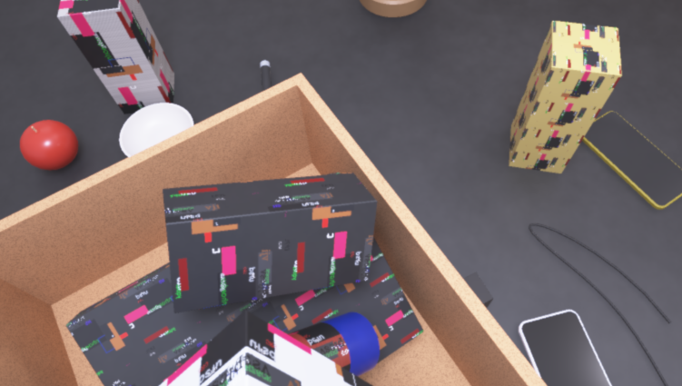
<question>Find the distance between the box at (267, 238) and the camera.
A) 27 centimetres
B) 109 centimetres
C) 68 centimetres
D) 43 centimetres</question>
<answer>D</answer>
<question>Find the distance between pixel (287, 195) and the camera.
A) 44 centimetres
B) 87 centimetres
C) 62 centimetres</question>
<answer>A</answer>
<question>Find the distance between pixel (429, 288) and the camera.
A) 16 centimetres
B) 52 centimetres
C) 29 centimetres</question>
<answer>B</answer>
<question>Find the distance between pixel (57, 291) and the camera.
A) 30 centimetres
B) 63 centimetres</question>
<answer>B</answer>
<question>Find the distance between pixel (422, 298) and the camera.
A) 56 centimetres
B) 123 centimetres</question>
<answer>A</answer>
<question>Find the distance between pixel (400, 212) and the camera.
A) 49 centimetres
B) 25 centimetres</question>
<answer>A</answer>
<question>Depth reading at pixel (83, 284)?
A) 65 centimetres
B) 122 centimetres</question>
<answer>A</answer>
